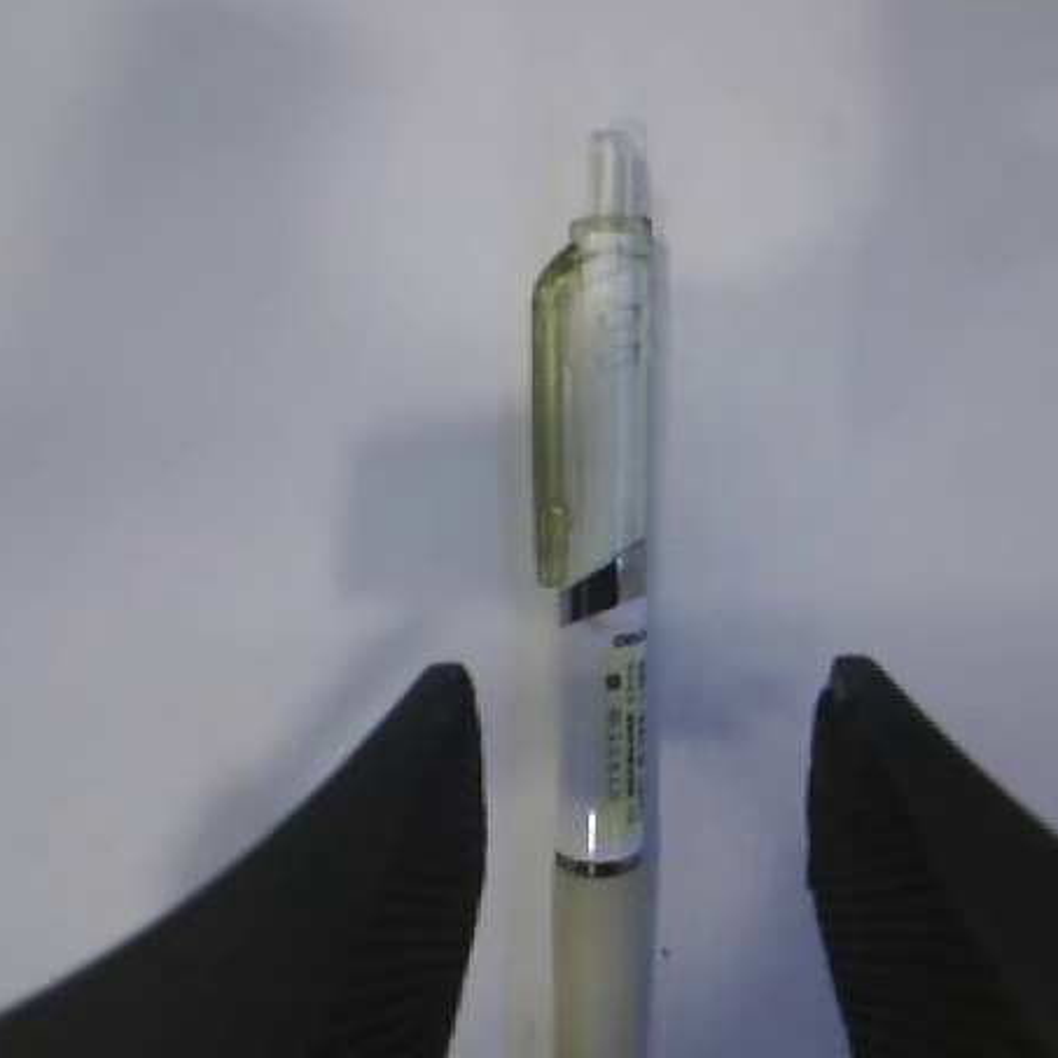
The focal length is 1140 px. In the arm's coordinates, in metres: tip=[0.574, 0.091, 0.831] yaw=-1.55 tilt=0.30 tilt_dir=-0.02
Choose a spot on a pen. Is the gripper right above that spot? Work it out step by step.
Pen: at (608, 617)
Going straight down, the gripper lands at: (633, 621)
Error right in the image ≈ -0.003 m
Error up in the image ≈ 0.001 m
Image right, in the arm's axes = (cos(yaw), sin(yaw)) = (cos(-1.55), sin(-1.55)) = (0.021, -1.000)
Image up, in the arm's axes = (-sin(yaw), cos(yaw)) = (1.000, 0.021)
Move = error right · image right + error up · image up = -0.003 · (0.021, -1.000) + 0.001 · (1.000, 0.021) = (0.001, 0.003) m
Target = tip + move = (0.574, 0.091) + (0.001, 0.003) = (0.575, 0.094) m
Distance to move = √(0.001² + 0.003²) = 0.003 m
Lined up (within 0.02 m)? 0.003 < 0.02, so yes
